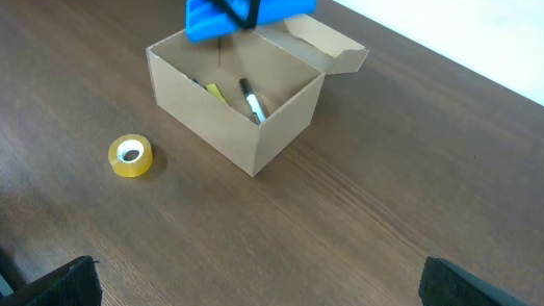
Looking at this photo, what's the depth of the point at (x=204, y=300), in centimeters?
35.2
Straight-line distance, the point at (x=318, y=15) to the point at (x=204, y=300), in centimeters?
59.7
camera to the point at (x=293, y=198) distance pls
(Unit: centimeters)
43.9
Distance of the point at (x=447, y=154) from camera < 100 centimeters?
yes
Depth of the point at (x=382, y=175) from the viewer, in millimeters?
478
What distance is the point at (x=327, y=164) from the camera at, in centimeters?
47.8
